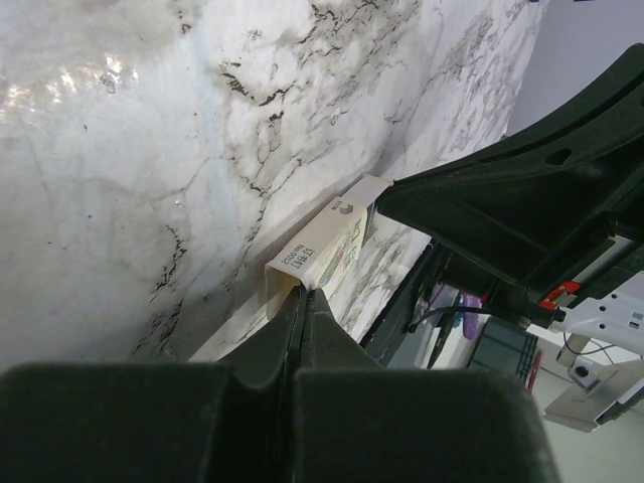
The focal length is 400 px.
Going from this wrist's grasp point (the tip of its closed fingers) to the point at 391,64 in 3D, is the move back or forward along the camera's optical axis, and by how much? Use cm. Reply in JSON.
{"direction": "forward", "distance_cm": 2.8}

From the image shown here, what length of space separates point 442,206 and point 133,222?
0.141m

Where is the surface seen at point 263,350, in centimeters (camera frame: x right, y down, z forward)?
(-1.3, 2.2, 8.5)

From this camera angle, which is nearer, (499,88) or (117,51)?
(117,51)

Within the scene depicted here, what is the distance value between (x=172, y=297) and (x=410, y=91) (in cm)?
16.4

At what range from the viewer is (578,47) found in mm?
554

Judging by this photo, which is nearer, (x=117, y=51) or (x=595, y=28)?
(x=117, y=51)

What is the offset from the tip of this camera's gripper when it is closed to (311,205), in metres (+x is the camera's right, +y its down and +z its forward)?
(0.001, -0.035, 0.014)

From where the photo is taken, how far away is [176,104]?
88 millimetres

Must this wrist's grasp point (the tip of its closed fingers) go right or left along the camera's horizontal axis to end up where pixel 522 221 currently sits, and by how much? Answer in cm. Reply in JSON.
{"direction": "right", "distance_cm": 9.8}

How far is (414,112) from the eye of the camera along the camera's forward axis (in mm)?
227

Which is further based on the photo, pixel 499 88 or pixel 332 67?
pixel 499 88

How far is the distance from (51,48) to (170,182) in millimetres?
37

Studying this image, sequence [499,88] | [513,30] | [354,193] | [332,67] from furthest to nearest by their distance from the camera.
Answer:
[499,88], [513,30], [354,193], [332,67]

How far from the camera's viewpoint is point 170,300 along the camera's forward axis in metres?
0.112

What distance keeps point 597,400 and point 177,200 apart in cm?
90.1

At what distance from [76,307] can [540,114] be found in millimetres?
717

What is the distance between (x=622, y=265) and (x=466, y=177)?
71 millimetres

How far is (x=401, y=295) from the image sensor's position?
1.298ft

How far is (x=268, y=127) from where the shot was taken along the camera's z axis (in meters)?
0.119

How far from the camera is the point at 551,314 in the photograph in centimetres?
42.9

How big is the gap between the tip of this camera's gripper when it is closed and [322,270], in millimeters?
11

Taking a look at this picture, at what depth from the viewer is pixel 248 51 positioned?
101 mm

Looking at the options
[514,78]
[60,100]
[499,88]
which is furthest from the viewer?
[514,78]

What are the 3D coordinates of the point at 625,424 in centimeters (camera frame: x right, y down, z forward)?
(195.0, 115.3, 253.0)

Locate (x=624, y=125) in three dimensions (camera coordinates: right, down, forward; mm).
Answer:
(107, -43, 139)

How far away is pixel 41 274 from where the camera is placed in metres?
0.077
